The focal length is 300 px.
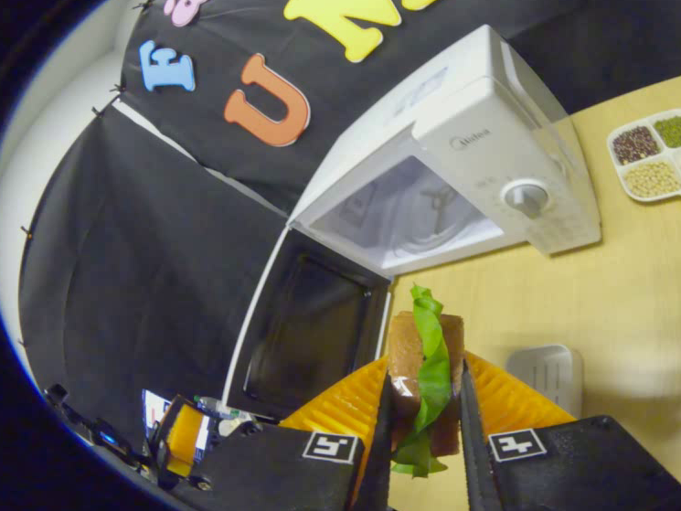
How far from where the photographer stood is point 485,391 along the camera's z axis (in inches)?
3.64

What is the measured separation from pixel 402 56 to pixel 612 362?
0.722m

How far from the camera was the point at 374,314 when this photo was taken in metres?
0.488

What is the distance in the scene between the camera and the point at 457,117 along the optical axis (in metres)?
0.187

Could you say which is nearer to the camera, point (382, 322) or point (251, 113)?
point (382, 322)

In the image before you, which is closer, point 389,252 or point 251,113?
point 389,252

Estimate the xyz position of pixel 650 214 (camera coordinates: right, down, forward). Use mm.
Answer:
(342, -50, 187)

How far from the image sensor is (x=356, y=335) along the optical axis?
0.462 meters

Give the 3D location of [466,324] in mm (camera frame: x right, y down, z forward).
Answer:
(166, 110, 361)

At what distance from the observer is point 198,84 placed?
0.684 m

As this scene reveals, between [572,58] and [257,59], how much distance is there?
2.520ft

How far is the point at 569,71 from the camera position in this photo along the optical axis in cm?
33.4

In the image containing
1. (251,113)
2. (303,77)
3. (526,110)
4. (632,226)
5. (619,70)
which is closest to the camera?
(526,110)

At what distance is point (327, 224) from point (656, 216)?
1.594ft

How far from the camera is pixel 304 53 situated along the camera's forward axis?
576mm

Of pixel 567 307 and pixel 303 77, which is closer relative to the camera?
pixel 567 307

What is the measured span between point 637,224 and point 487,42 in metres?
0.297

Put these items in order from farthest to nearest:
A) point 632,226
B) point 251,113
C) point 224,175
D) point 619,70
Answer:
point 224,175, point 251,113, point 619,70, point 632,226

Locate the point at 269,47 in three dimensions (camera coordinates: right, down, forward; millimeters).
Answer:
(-241, -605, 579)

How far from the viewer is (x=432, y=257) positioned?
1.472 feet

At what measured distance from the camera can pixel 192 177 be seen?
90.0 cm

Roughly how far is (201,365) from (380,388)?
1.273 meters

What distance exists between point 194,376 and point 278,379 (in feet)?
3.202
